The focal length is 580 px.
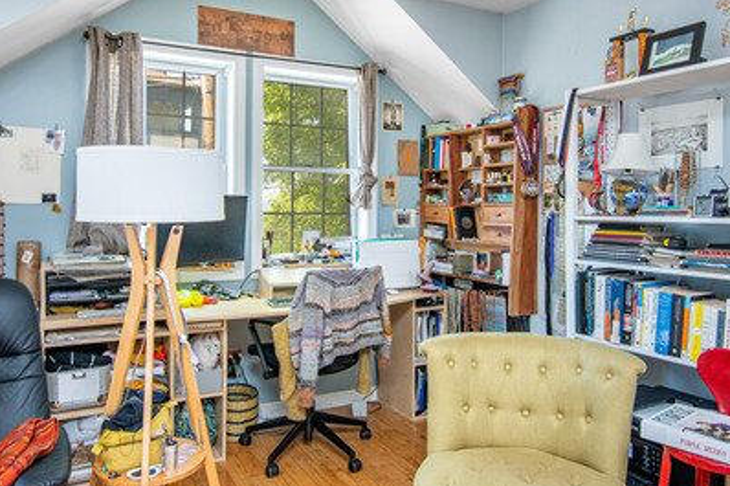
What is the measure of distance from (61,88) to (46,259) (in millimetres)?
950

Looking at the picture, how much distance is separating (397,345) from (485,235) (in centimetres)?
94

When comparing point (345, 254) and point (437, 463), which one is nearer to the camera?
point (437, 463)

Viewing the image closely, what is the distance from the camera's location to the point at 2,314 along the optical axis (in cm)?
207

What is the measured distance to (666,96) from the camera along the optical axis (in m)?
2.90

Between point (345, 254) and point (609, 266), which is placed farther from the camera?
point (345, 254)

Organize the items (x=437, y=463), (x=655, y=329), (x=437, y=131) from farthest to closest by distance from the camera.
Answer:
(x=437, y=131) > (x=655, y=329) > (x=437, y=463)

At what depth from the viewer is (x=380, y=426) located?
3665mm

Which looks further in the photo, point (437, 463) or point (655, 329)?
point (655, 329)

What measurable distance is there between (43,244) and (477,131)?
273cm

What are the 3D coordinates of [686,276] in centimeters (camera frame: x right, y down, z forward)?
(139, 14, 253)

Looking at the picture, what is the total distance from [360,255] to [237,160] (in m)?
1.02

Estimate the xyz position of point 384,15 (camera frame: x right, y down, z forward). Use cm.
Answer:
(12, -146, 363)

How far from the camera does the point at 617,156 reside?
2.70 m

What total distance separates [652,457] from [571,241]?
100cm

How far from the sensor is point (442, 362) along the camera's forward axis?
7.22 ft

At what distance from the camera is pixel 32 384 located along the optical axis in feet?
6.86

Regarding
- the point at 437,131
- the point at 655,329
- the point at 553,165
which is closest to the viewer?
the point at 655,329

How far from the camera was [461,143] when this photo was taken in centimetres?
410

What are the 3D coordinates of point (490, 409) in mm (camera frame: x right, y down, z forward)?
(478, 628, 2261)

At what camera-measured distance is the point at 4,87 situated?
302 cm

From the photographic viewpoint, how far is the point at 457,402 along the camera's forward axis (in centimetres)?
222

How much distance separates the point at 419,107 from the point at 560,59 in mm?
1193
